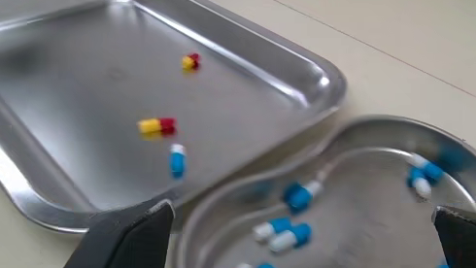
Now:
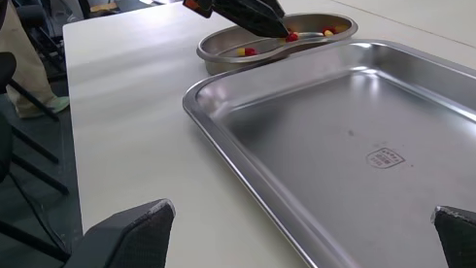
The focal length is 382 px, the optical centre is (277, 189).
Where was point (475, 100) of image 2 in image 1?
[204, 26]
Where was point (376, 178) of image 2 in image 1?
[100, 92]
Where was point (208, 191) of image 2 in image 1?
out of view
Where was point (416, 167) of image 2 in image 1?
[138, 83]
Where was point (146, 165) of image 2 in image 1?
out of view
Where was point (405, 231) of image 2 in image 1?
[108, 131]
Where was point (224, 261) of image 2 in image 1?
out of view
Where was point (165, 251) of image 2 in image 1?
on the gripper
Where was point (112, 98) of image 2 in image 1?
out of view
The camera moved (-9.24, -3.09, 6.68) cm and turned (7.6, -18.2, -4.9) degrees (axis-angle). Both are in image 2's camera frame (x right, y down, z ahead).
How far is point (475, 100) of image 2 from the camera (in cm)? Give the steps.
Same point in image 1: (204, 26)
Lens distortion: small
Corrected for the turn = (204, 26) rotated by (-7.6, 18.2, 4.9) degrees = (338, 84)
Shift in x = 338 - 475 = -137 px
Pixels from centre = 338 - 277 = 61 px
Depth = (focal length · move right - pixels from centre · move ahead) / shift = (382 · (-9.24) - 61 · 6.68) / (-137) = (-3529.68 - 407.48) / (-137) = -3937.16 / (-137) = 28.7 cm
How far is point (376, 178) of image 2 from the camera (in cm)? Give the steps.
Same point in image 1: (100, 92)
Lens distortion: small
Corrected for the turn = (100, 92) rotated by (-7.6, 18.2, 4.9) degrees = (241, 142)
Shift in x = 241 - 376 = -135 px
Pixels from centre = 241 - 277 = -36 px
Depth = (focal length · move right - pixels from centre · move ahead) / shift = (382 · (-9.24) - (-36) · 6.68) / (-135) = (-3529.68 - (-240.48)) / (-135) = -3289.2 / (-135) = 24.4 cm
